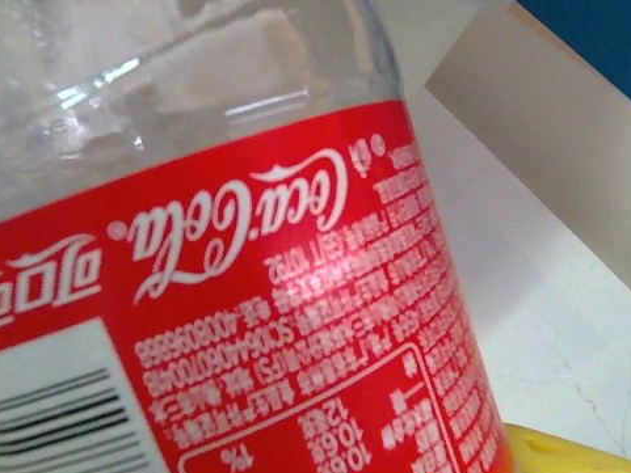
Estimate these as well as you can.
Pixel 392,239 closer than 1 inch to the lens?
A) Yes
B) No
B
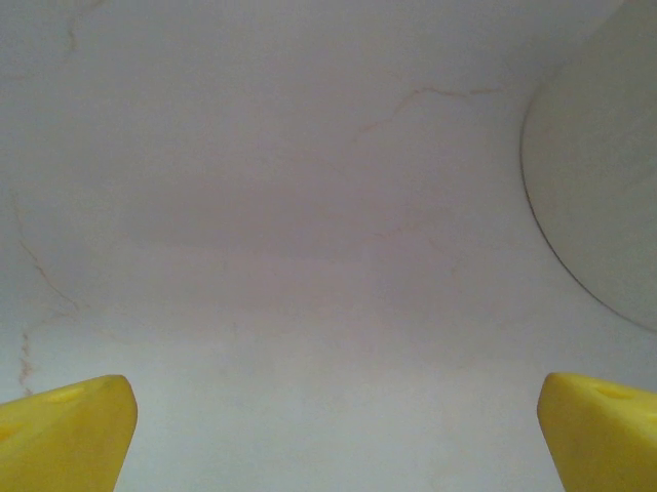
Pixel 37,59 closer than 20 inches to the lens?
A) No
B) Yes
B
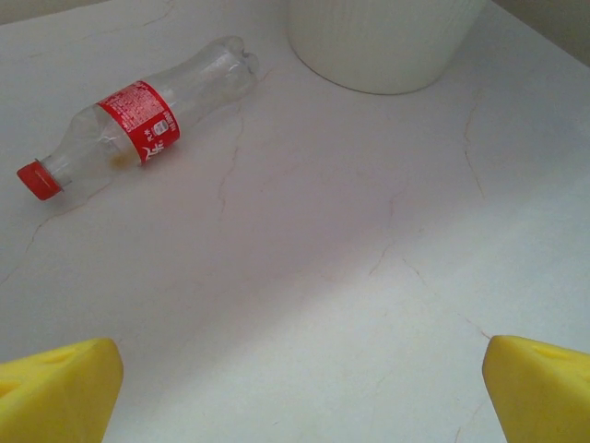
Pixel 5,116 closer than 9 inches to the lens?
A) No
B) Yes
A
